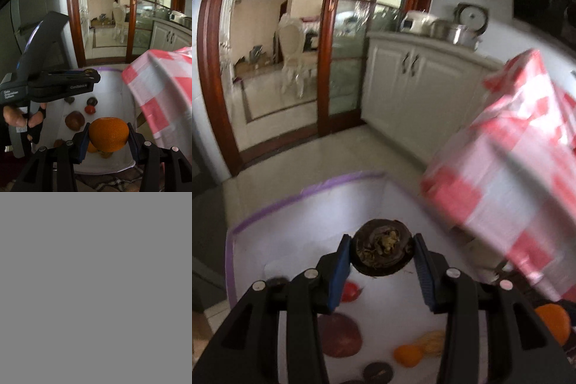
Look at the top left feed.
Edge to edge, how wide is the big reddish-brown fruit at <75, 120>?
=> ~0.057 meters
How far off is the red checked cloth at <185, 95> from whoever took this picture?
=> ~0.099 meters
